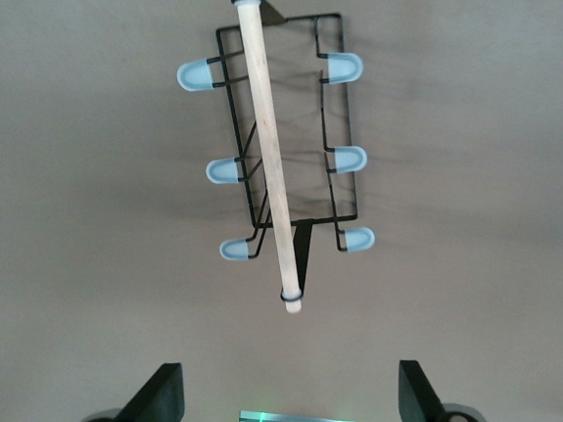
how far till the fingertips are even with the wooden rod located at (249, 12) 78 millimetres
Operator question: is the wooden rod located at (249, 12) on the right of the gripper? Return a boolean. False
in my own camera frame should I move up or down so I'm pointing straight at the wooden rod located at (249, 12) Up
